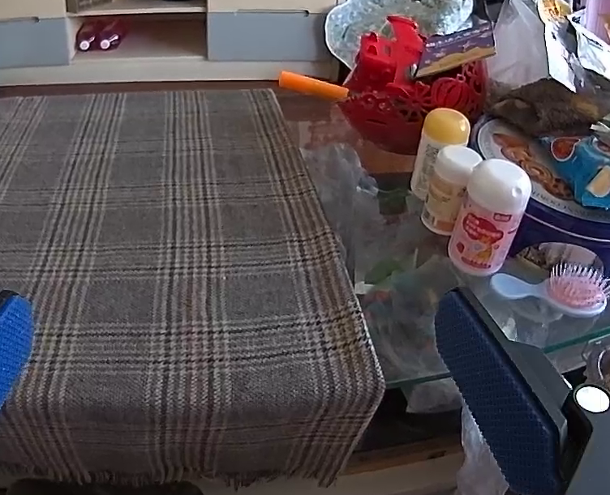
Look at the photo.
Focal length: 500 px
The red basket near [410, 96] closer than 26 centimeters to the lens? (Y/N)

N

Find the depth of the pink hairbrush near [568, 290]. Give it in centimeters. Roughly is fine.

44 centimeters

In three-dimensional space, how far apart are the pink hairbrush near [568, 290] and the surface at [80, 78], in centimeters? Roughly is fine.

170 centimeters

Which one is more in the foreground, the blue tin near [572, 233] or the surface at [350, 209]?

The blue tin near [572, 233]

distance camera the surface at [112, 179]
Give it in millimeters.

536 millimeters

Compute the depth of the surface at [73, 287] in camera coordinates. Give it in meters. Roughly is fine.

0.41 meters

